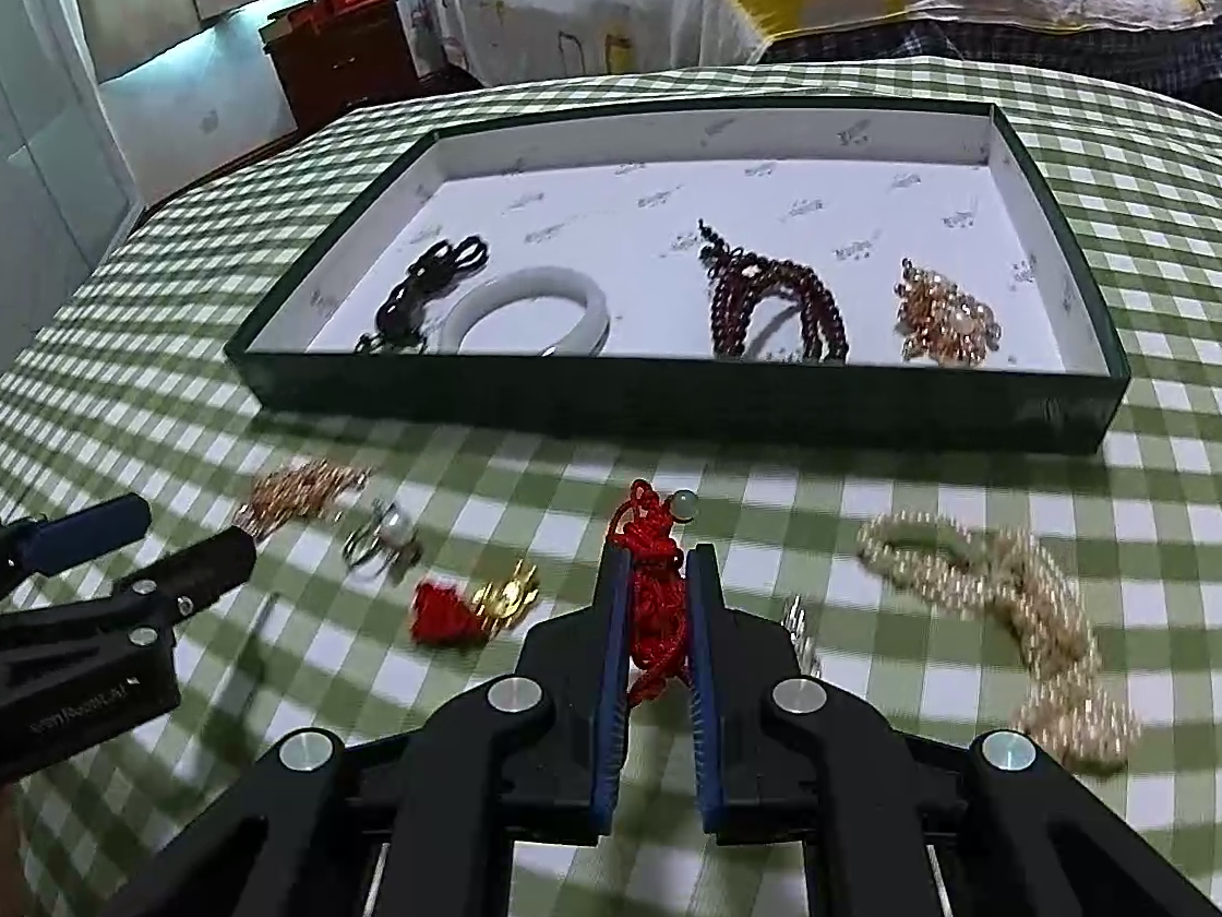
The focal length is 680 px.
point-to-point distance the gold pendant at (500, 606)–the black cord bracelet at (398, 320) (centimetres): 14.7
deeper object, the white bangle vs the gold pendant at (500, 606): white bangle
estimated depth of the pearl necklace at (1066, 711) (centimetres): 12.5
